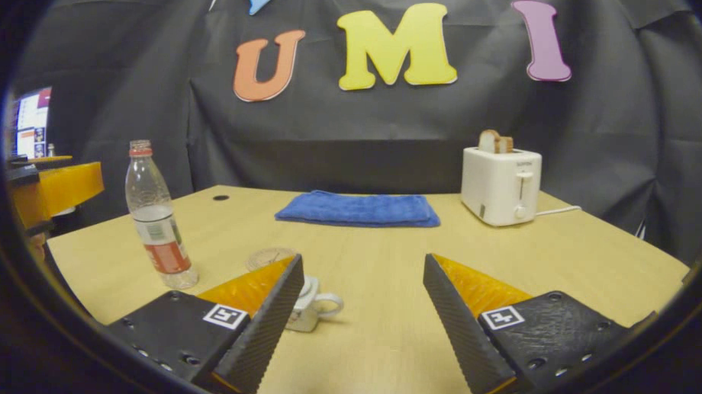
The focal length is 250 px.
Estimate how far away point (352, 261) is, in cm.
35.7
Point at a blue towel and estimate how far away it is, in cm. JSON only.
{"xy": [326, 208], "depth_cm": 56.1}
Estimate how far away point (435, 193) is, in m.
0.700
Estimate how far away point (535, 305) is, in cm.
6.4
